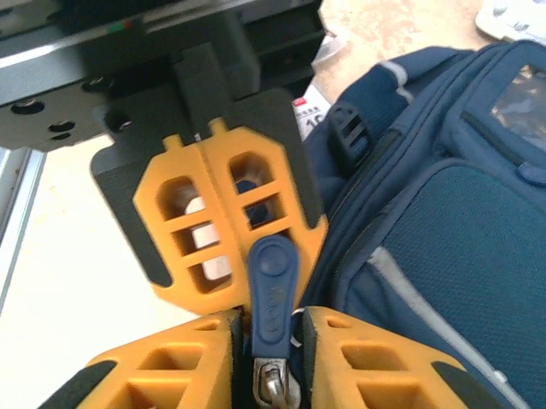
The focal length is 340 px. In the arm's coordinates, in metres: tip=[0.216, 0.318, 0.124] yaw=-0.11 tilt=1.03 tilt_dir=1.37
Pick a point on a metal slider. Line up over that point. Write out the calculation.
Metal slider: at (273, 384)
Going straight down, the gripper lands at: (246, 366)
Error right in the picture ≈ -0.001 m
Error up in the picture ≈ -0.016 m
Picture right, in the arm's axes = (cos(yaw), sin(yaw)) = (cos(-0.11), sin(-0.11)) = (0.994, -0.110)
Picture up, in the arm's axes = (-sin(yaw), cos(yaw)) = (0.110, 0.994)
Move = error right · picture right + error up · picture up = -0.001 · (0.994, -0.110) + (-0.016) · (0.110, 0.994) = (-0.003, -0.016) m
New position = tip + move = (0.216, 0.318) + (-0.003, -0.016) = (0.213, 0.302) m
Distance to move = √((-0.003)² + (-0.016)²) = 0.016 m
Lined up before the move (within 0.02 m)? 0.016 < 0.02, so yes
